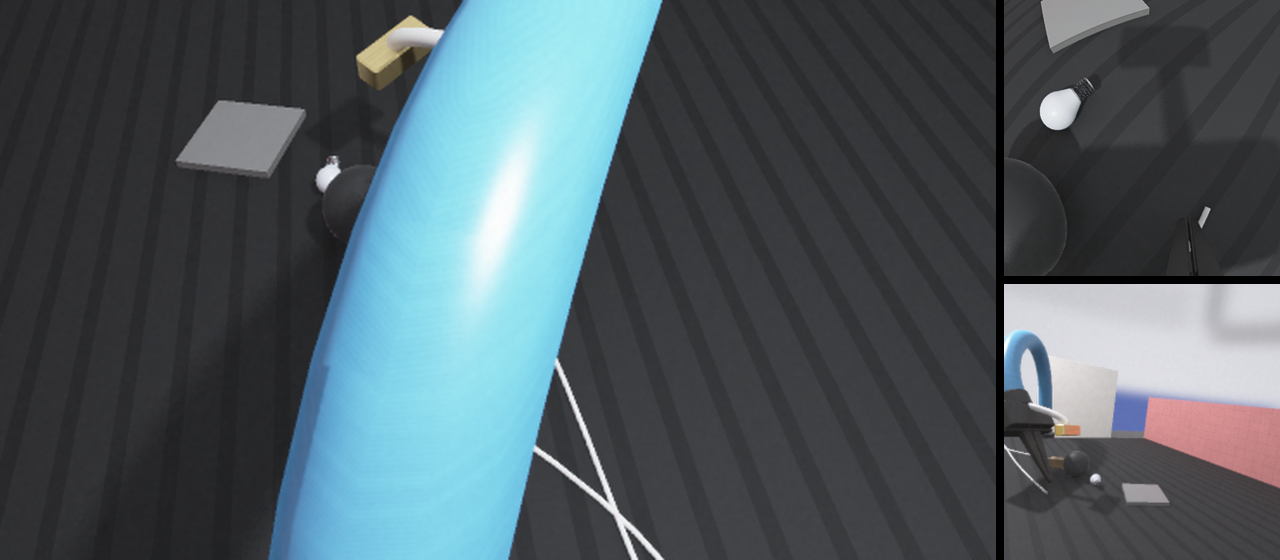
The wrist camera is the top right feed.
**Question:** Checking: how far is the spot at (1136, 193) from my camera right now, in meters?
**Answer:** 0.113 meters

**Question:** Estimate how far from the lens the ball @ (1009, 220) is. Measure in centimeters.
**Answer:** 5.6 centimeters

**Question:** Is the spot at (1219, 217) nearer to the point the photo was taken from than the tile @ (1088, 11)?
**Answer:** Yes

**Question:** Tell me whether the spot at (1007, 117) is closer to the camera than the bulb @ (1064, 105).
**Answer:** No

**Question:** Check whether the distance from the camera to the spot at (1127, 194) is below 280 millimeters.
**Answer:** Yes

